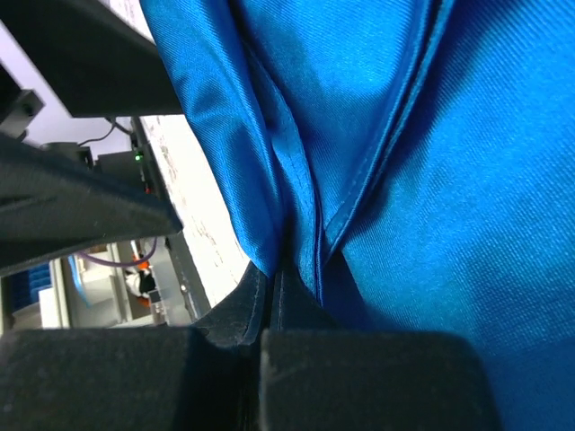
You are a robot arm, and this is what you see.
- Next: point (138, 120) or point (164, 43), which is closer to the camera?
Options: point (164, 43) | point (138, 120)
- point (164, 43)
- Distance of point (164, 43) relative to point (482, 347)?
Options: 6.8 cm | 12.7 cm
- 12.7 cm
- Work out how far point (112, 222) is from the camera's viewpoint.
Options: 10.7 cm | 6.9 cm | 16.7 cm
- 10.7 cm
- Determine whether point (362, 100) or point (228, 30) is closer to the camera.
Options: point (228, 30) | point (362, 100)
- point (362, 100)
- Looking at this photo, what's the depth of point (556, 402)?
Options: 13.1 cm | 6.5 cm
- 6.5 cm
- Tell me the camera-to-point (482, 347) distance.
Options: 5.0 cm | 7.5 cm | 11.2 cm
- 7.5 cm
